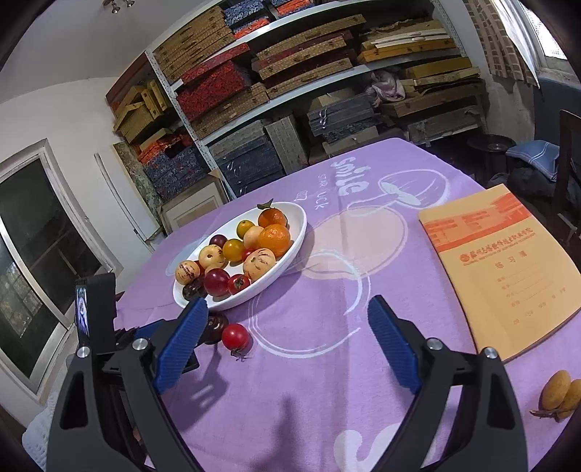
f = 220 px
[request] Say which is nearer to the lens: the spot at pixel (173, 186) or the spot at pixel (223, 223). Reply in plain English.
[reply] Of the spot at pixel (173, 186) and the spot at pixel (223, 223), the camera is closer to the spot at pixel (223, 223).
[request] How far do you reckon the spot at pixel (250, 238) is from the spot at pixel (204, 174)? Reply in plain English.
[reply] The straight-line distance between the spot at pixel (250, 238) and the spot at pixel (204, 174) is 137.4 cm.
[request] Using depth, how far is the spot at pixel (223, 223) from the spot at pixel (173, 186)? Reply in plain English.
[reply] The segment joining the spot at pixel (223, 223) and the spot at pixel (173, 186) has a length of 126.7 cm.
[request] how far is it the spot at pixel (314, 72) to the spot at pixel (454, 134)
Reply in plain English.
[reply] The spot at pixel (314, 72) and the spot at pixel (454, 134) sit about 91.4 cm from each other.
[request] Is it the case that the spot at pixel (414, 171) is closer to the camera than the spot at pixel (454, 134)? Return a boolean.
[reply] True
